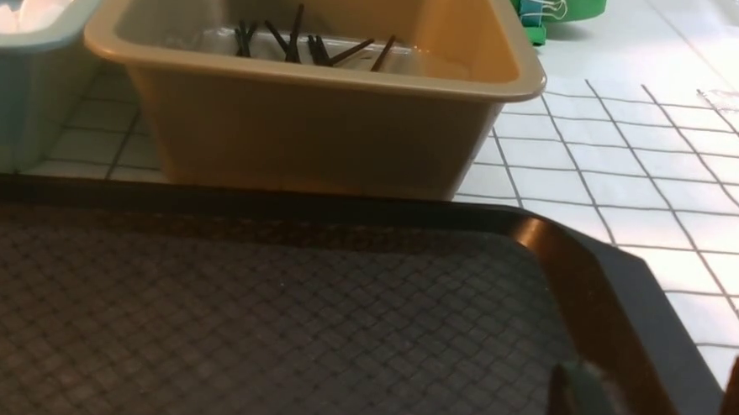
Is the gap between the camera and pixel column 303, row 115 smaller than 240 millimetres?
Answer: nope
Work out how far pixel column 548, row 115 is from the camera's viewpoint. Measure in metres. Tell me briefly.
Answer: Pixel column 548, row 115 lies at roughly 0.581 metres from the camera.
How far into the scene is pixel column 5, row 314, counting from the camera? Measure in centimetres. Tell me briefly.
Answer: Pixel column 5, row 314 lies at roughly 33.4 centimetres from the camera.
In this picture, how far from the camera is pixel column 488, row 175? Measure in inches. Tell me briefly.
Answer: Relative to the camera, pixel column 488, row 175 sits at a depth of 19.5 inches.
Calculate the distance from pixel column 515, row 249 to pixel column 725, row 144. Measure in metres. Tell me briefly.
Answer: The distance of pixel column 515, row 249 from pixel column 725, row 144 is about 0.250 metres.
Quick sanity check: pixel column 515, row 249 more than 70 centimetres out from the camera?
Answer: nope
